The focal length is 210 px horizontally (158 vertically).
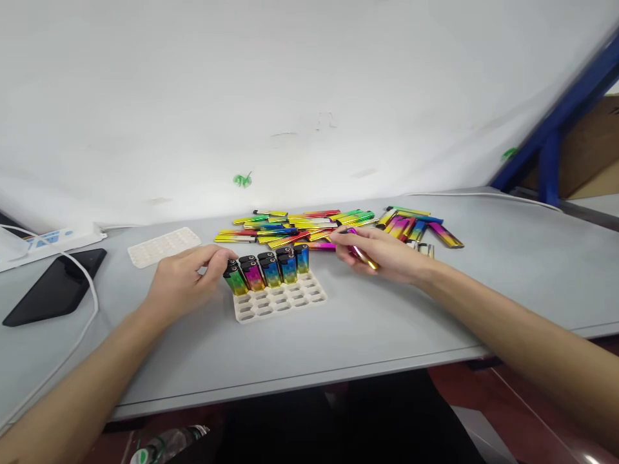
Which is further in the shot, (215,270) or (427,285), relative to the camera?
(427,285)

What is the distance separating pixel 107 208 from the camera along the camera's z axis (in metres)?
0.392

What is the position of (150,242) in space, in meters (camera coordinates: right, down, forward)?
(-0.313, 0.026, 0.362)

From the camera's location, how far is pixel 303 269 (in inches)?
12.04

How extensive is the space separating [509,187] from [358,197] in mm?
398

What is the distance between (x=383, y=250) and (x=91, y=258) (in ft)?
1.592

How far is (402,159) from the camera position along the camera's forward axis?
0.487 metres

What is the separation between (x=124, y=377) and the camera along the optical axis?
168mm

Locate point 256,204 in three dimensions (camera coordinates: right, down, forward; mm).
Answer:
(-123, -85, 459)

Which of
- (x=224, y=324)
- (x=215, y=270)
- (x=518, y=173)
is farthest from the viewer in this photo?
(x=518, y=173)

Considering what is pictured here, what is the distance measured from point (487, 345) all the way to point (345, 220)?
28.3 centimetres

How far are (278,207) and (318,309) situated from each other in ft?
1.026

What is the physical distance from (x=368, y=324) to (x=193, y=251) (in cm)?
23.2

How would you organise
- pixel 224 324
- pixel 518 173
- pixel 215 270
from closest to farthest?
pixel 215 270 < pixel 224 324 < pixel 518 173

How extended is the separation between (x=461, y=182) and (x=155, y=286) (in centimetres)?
71.0

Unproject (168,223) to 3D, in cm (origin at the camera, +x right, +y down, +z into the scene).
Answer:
(-32.9, -2.6, 43.8)

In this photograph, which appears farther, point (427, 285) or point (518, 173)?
point (518, 173)

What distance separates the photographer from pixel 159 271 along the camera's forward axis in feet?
0.636

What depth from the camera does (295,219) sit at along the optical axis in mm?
412

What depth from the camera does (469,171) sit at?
56.1 centimetres

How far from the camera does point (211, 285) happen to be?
20.5cm

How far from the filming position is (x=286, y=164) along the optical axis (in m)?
0.410
